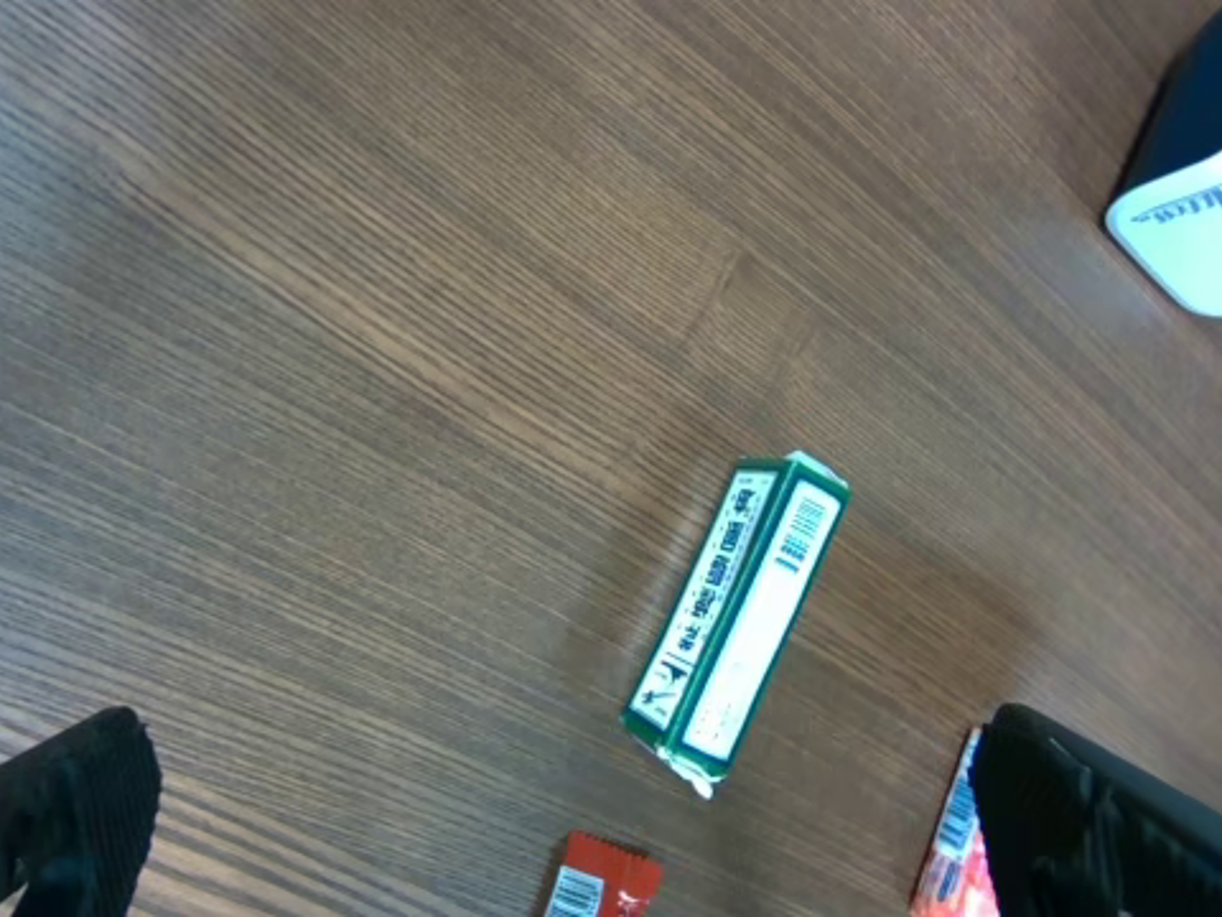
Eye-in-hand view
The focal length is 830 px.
Please work out how wide the green box is.
around 1.4 inches
So how long's the green box?
around 3.8 inches
Camera distance of the green box?
around 9.3 inches
